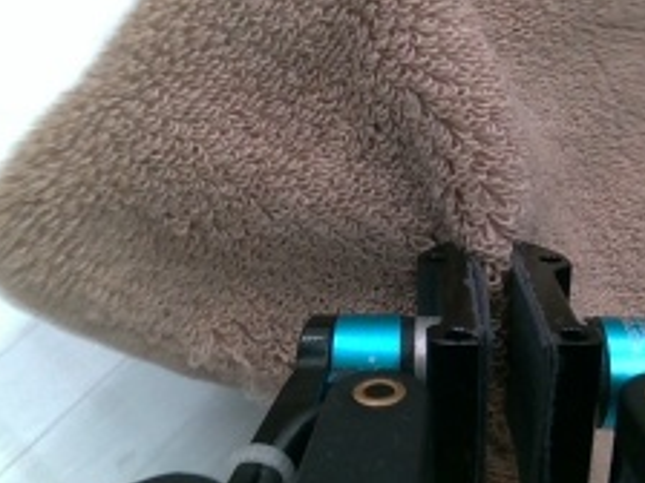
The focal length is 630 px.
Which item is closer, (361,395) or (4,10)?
(361,395)

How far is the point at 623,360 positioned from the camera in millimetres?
68

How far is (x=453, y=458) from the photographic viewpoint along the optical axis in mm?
75

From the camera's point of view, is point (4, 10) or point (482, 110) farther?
point (4, 10)

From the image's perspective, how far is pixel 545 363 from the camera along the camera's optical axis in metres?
0.070

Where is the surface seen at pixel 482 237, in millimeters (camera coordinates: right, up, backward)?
(24, 1, -92)

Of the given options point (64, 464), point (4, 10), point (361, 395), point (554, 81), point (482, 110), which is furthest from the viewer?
point (4, 10)

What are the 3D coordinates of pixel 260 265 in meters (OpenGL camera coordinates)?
(-0.009, -0.004, -0.102)

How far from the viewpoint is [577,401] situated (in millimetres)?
70

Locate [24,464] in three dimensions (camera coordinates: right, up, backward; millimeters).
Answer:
(-65, -50, -149)

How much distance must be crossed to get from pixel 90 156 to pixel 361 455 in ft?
0.213

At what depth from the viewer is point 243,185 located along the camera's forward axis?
98mm

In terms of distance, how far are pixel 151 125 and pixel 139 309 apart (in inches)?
1.12

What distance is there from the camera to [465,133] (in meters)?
0.091

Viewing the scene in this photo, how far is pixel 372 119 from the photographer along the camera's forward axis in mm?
96

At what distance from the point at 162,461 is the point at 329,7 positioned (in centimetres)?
10.5

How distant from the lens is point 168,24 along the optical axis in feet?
0.327

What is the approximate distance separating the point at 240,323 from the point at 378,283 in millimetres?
23

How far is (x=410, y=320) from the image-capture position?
0.259ft

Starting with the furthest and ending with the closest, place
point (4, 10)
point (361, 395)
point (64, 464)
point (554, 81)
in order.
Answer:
point (4, 10), point (64, 464), point (554, 81), point (361, 395)

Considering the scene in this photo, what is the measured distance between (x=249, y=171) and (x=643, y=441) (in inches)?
2.61

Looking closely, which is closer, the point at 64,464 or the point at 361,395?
the point at 361,395
